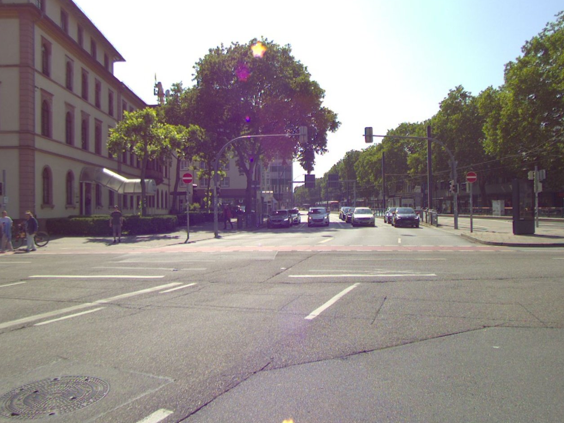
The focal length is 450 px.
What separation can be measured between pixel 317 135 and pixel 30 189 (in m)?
29.9

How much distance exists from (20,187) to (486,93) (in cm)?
5254

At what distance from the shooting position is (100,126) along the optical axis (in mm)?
36791

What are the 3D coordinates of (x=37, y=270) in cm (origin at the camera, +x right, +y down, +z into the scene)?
(-628, 148, 1112)

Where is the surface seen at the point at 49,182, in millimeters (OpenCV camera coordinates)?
(-14976, -1800, 27791)

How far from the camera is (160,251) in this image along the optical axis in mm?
16449

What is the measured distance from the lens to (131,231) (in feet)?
87.0

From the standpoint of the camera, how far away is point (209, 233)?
28166mm

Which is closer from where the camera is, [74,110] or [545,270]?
[545,270]

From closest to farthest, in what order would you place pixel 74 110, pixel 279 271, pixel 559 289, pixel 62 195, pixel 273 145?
1. pixel 559 289
2. pixel 279 271
3. pixel 62 195
4. pixel 74 110
5. pixel 273 145

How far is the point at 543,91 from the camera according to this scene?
154 feet

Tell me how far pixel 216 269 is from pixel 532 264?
7.53 metres

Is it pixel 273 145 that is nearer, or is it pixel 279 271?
pixel 279 271

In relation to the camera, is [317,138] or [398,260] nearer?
[398,260]

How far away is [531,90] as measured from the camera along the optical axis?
47.8 metres

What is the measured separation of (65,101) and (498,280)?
2975 centimetres

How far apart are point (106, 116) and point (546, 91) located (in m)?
43.6

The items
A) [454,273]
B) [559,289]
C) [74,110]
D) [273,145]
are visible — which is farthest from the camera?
[273,145]

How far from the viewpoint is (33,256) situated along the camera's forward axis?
15748mm

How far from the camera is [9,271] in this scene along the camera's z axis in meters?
11.1

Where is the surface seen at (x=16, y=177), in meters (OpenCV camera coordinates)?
(-15.41, -1.87, 24.92)

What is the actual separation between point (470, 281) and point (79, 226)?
913 inches

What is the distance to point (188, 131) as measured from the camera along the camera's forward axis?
36.6 metres
